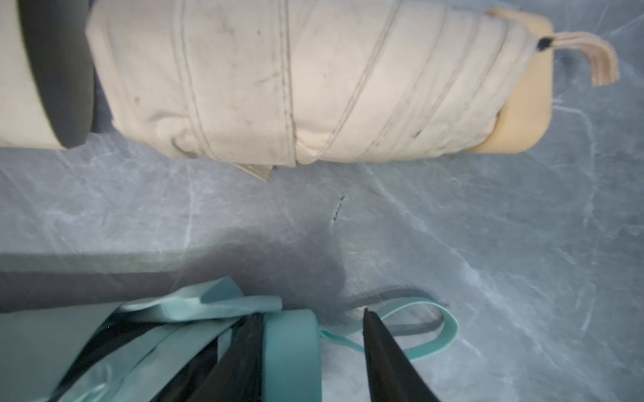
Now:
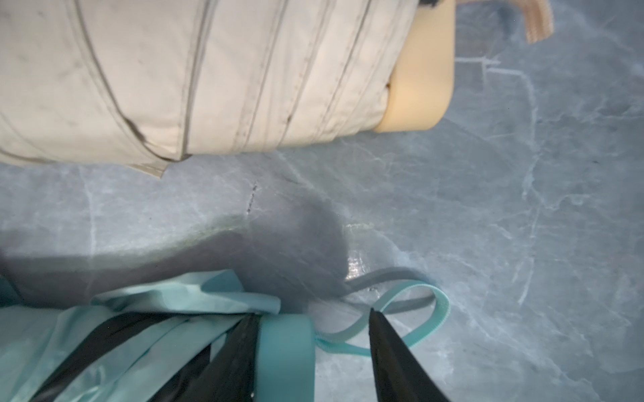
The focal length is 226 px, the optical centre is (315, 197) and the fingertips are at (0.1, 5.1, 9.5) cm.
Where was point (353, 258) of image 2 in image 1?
[426, 272]
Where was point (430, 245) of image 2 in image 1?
[499, 265]
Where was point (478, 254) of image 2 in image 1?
[543, 277]
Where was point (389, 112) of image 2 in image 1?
[495, 135]
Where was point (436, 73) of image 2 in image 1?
[537, 106]
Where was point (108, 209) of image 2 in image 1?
[206, 208]
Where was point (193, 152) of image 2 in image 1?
[323, 158]
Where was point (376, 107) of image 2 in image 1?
[484, 130]
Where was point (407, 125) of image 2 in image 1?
[501, 148]
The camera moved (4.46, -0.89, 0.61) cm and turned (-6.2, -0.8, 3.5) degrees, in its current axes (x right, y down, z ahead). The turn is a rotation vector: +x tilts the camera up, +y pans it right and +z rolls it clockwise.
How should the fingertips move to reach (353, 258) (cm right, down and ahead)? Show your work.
Match in image 1: (426, 272)
Lens distortion: small
Corrected for the turn = (426, 272) rotated by (6.2, 0.8, -3.5) degrees = (430, 239)
Disparity in x = 430 − 353 = 77 px
Pixels from centre = 430 − 315 = 115 px
Depth = (focal length × move right − pixels from centre × move ahead) / disparity = (226 × 4.46 − 115 × 0.61) / 77 = (1007.96 − 70.15) / 77 = 937.81 / 77 = 12.2 cm
Right of the camera ≈ 2.0 cm
Down from the camera ≈ 3.1 cm
Offset = (right, down, depth) − fingertips = (2.0, 3.1, 12.2) − (0.1, 5.1, 9.5) = (1.9, -2.0, 2.7) cm
Between the fingers? no
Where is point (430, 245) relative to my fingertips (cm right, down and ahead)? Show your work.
Match in image 1: (499, 265)
Lens distortion: small
Corrected for the turn = (499, 265) rotated by (6.2, 0.8, -3.5) degrees = (503, 229)
Disparity in x = 503 − 430 = 73 px
Pixels from centre = 503 − 315 = 188 px
Depth = (focal length × move right − pixels from centre × move ahead) / disparity = (226 × 4.46 − 188 × 0.61) / 73 = (1007.96 − 114.68) / 73 = 893.28 / 73 = 12.2 cm
Right of the camera = (x − centre x) × depth / focal length = (430 − 315) × 12.2 / 226 = 6.2 cm
Down from the camera = (y − centre y) × depth / focal length = (245 − 197) × 12.2 / 226 = 2.6 cm
Offset = (right, down, depth) − fingertips = (6.2, 2.6, 12.2) − (0.1, 5.1, 9.5) = (6.1, -2.5, 2.7) cm
Between the fingers? no
